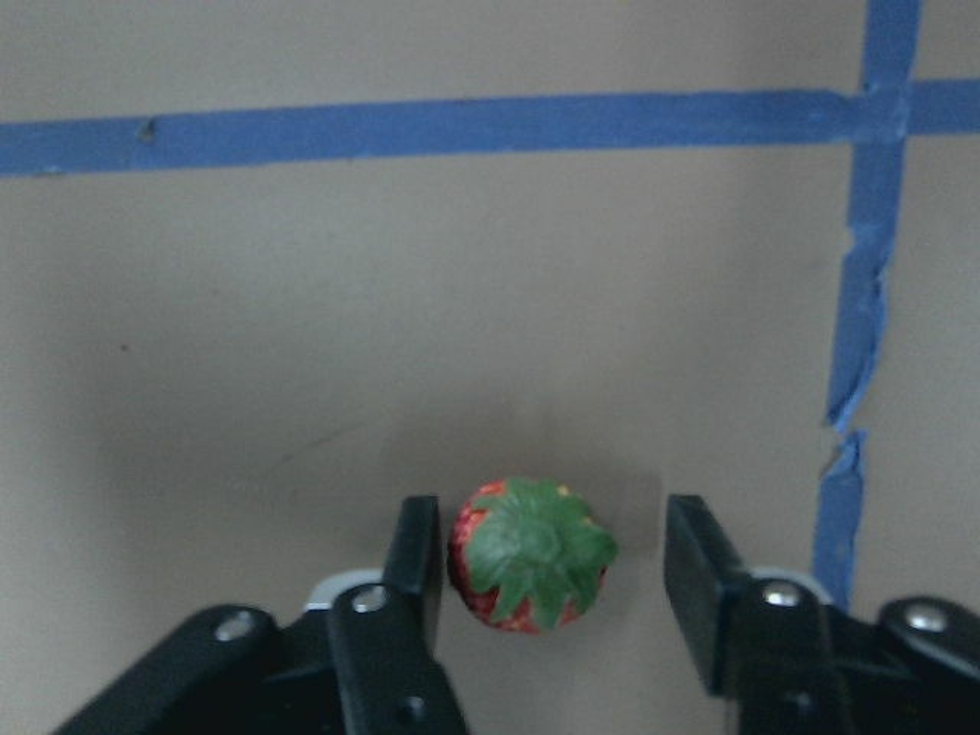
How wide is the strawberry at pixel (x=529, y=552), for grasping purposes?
Around 3.0 cm.
